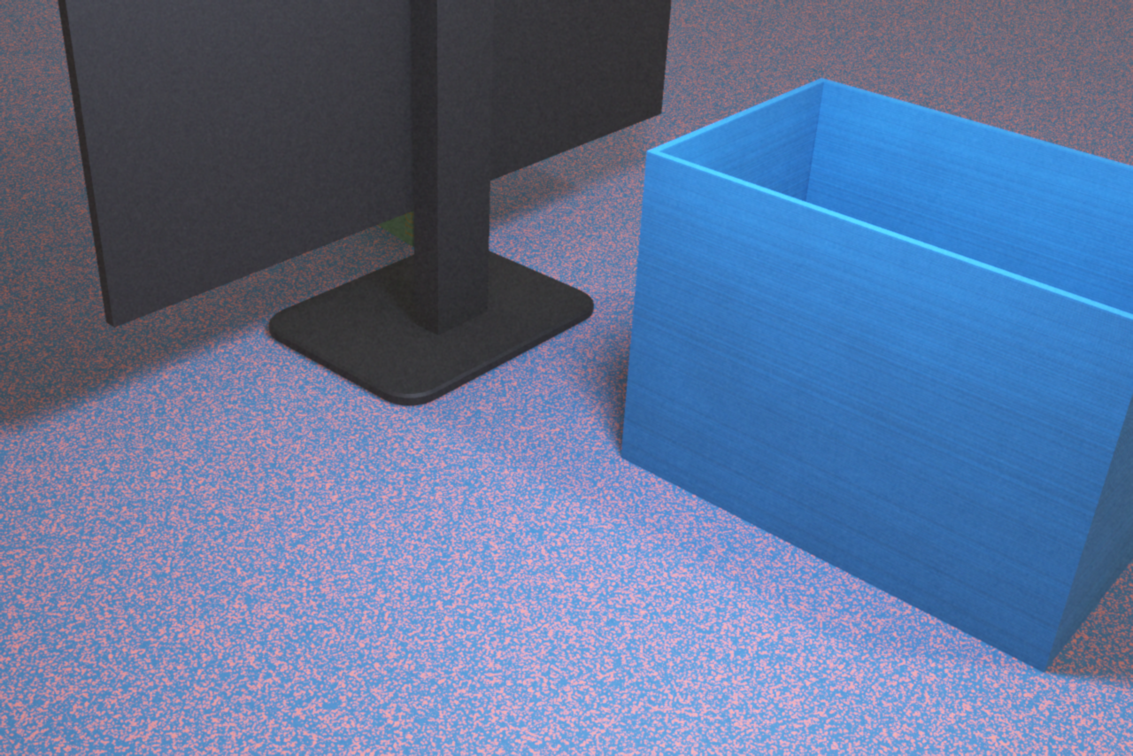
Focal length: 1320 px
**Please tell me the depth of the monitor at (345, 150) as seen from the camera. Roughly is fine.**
90 cm

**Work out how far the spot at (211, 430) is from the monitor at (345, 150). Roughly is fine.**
21 cm

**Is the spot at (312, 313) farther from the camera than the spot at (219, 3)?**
yes

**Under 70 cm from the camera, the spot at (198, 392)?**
no

